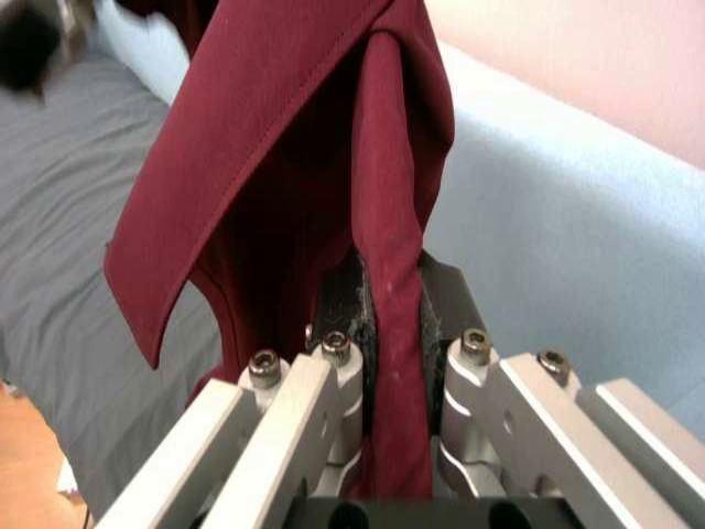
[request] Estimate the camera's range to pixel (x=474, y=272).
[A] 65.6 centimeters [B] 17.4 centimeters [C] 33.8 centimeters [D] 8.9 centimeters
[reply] A
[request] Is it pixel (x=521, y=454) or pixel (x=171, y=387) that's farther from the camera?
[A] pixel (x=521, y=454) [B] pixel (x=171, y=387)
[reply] B
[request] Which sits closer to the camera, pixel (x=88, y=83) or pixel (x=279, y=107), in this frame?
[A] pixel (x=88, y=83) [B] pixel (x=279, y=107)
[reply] B
